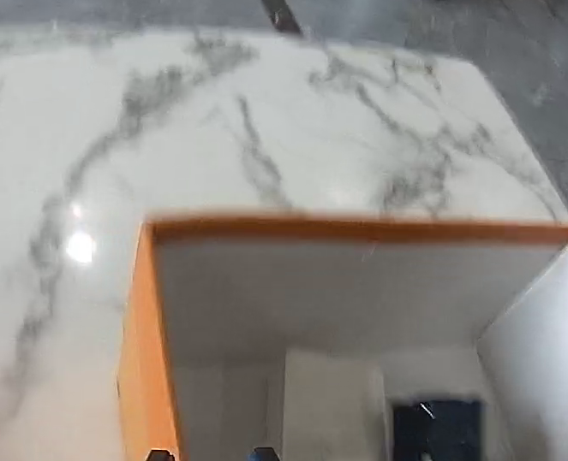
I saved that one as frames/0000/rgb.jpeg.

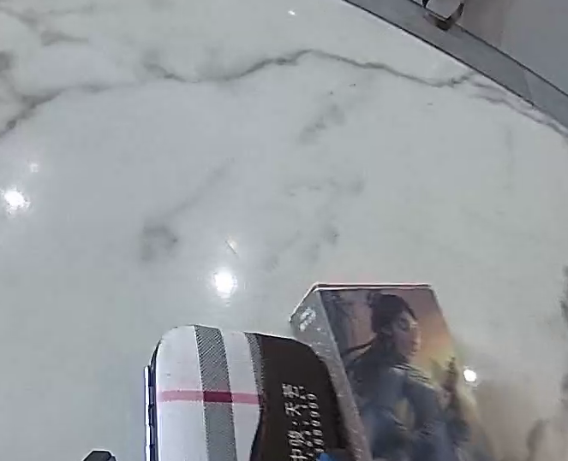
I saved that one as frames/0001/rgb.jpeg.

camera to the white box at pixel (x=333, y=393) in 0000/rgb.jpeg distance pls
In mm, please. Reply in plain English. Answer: I'd say 301 millimetres.
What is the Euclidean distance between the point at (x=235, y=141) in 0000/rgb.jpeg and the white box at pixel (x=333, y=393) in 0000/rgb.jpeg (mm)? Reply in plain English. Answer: Roughly 197 millimetres in a straight line.
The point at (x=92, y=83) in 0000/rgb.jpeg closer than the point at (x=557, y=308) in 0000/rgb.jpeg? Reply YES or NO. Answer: NO.
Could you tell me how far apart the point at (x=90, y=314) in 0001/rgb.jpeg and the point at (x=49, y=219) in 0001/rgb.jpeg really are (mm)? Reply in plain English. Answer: Best guess: 42 millimetres.
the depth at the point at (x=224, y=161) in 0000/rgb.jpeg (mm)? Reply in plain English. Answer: Close to 416 millimetres.
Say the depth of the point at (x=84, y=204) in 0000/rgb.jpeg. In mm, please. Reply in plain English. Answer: Maybe 360 millimetres.
